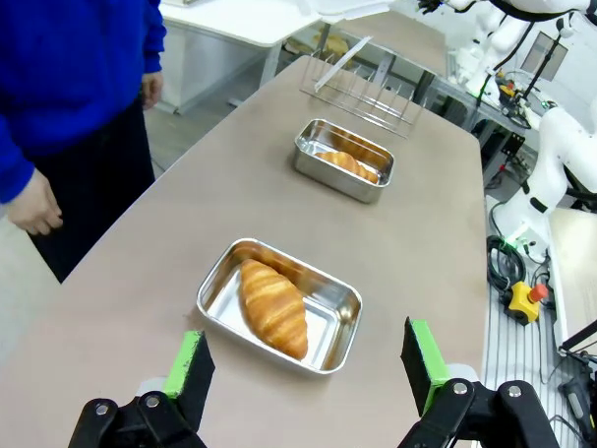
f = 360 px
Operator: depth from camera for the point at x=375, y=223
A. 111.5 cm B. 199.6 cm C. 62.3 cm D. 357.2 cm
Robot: C. 62.3 cm
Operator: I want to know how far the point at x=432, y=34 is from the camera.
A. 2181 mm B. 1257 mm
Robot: A. 2181 mm
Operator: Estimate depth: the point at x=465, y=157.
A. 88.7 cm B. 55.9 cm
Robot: A. 88.7 cm
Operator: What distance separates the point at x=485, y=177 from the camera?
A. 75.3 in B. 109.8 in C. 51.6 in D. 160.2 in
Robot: A. 75.3 in
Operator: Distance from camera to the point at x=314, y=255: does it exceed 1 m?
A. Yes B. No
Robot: B. No
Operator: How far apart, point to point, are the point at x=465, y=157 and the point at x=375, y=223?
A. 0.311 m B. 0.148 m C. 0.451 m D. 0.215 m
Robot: C. 0.451 m
